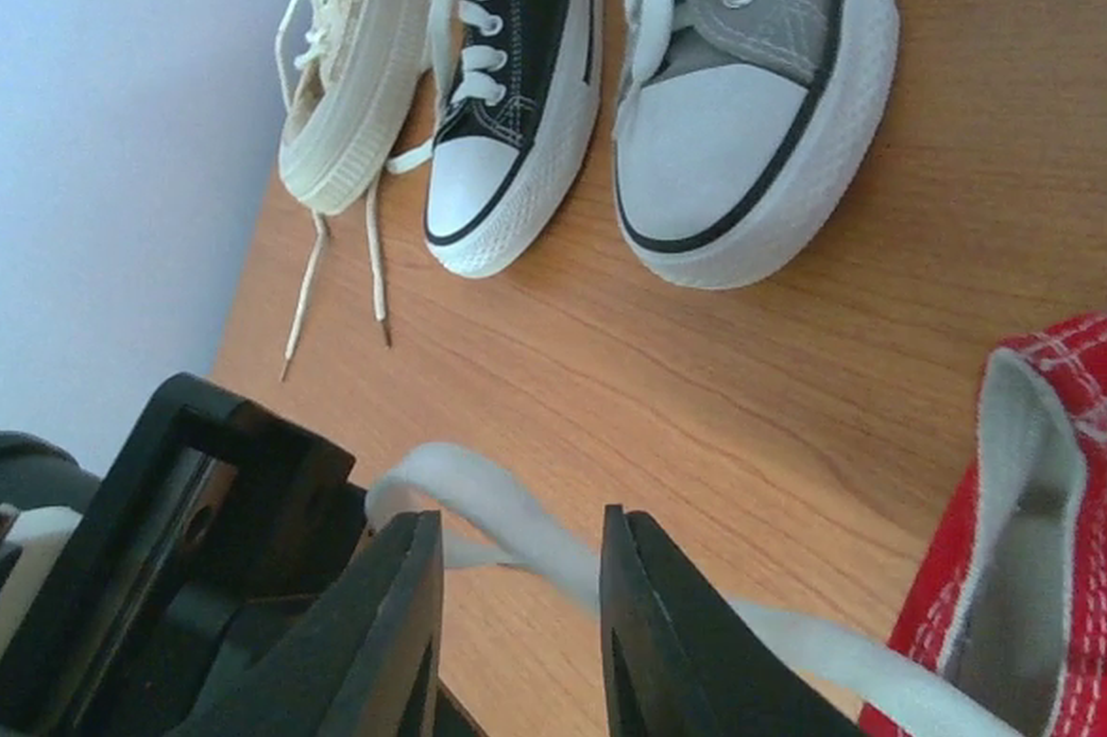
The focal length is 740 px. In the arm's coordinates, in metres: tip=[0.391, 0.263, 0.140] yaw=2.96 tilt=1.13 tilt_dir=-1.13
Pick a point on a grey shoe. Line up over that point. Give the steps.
Grey shoe: at (756, 42)
Where the gripper would land: (960, 567)
Gap right in the picture ~ -0.005 m
Gap up in the picture ~ 0.129 m
Picture right, in the arm's axes = (cos(yaw), sin(yaw)) = (cos(2.96), sin(2.96)) = (-0.984, 0.181)
Picture up, in the arm's axes = (-sin(yaw), cos(yaw)) = (-0.181, -0.984)
Move = gap right * picture right + gap up * picture up = -0.005 * (-0.984, 0.181) + 0.129 * (-0.181, -0.984) = (-0.018, -0.128) m
Goal = tip + move = (0.391, 0.263) + (-0.018, -0.128) = (0.373, 0.135) m
Distance to move = sqrt((-0.018)**2 + (-0.128)**2) = 0.129 m
Lined up to begin with (within 0.02 m)? 0.129 >= 0.02, so no
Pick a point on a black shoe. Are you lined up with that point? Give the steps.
Black shoe: at (505, 42)
Where the gripper would land: (960, 567)
Gap right in the picture ~ -0.119 m
Gap up in the picture ~ 0.203 m
Picture right, in the arm's axes = (cos(yaw), sin(yaw)) = (cos(2.96), sin(2.96)) = (-0.984, 0.181)
Picture up, in the arm's axes = (-sin(yaw), cos(yaw)) = (-0.181, -0.984)
Move = gap right * picture right + gap up * picture up = -0.119 * (-0.984, 0.181) + 0.203 * (-0.181, -0.984) = (0.080, -0.221) m
Goal = tip + move = (0.391, 0.263) + (0.080, -0.221) = (0.471, 0.042) m
Distance to move = sqrt(0.080**2 + (-0.221)**2) = 0.235 m
Lined up (within 0.02 m)? 0.235 >= 0.02, so no
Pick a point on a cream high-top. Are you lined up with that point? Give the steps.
Cream high-top: at (367, 16)
Where the gripper would land: (960, 567)
Gap right in the picture ~ -0.236 m
Gap up in the picture ~ 0.293 m
Picture right, in the arm's axes = (cos(yaw), sin(yaw)) = (cos(2.96), sin(2.96)) = (-0.984, 0.181)
Picture up, in the arm's axes = (-sin(yaw), cos(yaw)) = (-0.181, -0.984)
Move = gap right * picture right + gap up * picture up = -0.236 * (-0.984, 0.181) + 0.293 * (-0.181, -0.984) = (0.179, -0.331) m
Goal = tip + move = (0.391, 0.263) + (0.179, -0.331) = (0.570, -0.068) m
Distance to move = sqrt(0.179**2 + (-0.331)**2) = 0.376 m
Lined up (within 0.02 m)? 0.376 >= 0.02, so no
